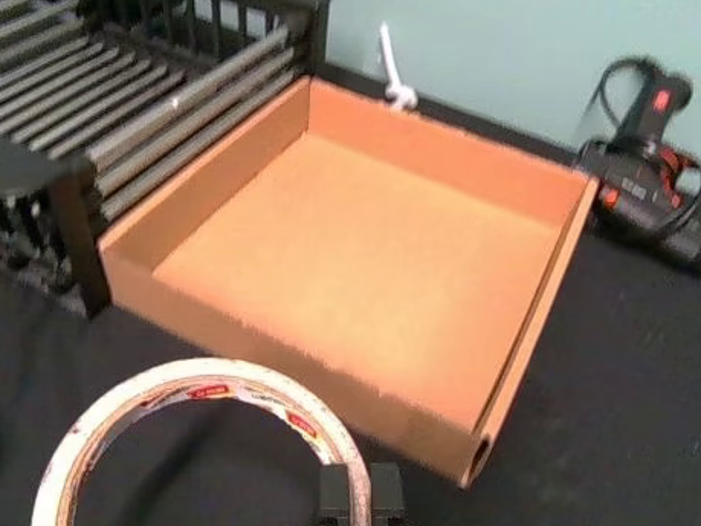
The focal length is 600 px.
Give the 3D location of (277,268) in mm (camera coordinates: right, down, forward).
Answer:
(-41, 3, 335)

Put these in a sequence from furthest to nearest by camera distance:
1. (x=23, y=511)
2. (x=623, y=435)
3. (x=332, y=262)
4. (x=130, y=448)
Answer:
(x=332, y=262)
(x=623, y=435)
(x=130, y=448)
(x=23, y=511)

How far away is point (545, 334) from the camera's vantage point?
1.046ft

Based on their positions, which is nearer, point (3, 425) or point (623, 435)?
point (3, 425)

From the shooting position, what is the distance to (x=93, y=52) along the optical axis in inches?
18.70

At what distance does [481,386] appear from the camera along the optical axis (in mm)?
289

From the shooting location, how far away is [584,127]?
0.451m

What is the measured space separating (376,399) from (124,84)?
1.095 feet

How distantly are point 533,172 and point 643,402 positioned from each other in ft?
0.491

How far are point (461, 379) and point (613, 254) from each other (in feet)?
0.480

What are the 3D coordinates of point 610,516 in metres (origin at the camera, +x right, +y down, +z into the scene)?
(0.109, 0.107, 0.248)

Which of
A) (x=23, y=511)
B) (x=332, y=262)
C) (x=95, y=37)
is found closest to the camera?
(x=23, y=511)

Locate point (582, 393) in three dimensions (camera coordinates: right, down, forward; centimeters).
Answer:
(11.4, 6.4, 29.3)

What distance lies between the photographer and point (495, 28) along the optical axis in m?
0.443

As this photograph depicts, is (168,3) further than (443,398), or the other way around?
(168,3)

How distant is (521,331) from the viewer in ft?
1.038

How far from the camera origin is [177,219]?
12.95 inches

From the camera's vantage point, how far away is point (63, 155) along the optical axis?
381mm

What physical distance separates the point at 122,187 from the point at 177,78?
6.80 inches

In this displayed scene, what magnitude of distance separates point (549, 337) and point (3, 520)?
265 mm

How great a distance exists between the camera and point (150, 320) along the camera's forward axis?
11.86 inches

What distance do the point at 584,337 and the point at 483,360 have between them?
0.202ft

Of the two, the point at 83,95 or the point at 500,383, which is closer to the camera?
the point at 500,383
